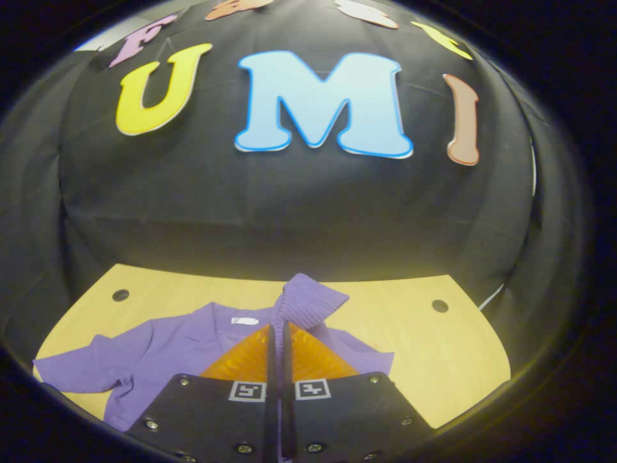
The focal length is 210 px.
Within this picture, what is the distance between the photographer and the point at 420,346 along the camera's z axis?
312 millimetres

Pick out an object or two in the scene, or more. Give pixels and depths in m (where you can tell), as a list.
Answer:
- wooden table [411,347]: 0.311 m
- purple garment [167,351]: 0.241 m
- ribbed cuff [308,302]

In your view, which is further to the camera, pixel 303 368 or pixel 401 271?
pixel 401 271

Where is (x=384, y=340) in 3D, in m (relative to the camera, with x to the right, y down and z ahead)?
(0.157, 0.237, 0.334)

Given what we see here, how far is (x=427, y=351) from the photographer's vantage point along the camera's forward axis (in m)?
0.296

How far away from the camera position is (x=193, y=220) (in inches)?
16.59

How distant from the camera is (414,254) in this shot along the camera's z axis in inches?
20.26

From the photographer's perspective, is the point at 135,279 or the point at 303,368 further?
the point at 135,279

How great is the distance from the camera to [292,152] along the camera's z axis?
1.256ft

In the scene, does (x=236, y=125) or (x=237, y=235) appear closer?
(x=236, y=125)

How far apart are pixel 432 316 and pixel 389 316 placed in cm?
11.8

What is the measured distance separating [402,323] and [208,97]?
0.694 metres

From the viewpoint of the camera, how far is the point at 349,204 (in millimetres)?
437

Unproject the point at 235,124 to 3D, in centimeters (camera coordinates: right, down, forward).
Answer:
(-14.0, -25.3, 35.4)

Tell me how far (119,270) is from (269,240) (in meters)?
0.493

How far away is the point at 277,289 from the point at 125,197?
487 mm

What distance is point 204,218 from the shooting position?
1.390 ft

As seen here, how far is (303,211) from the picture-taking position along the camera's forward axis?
43.8 centimetres
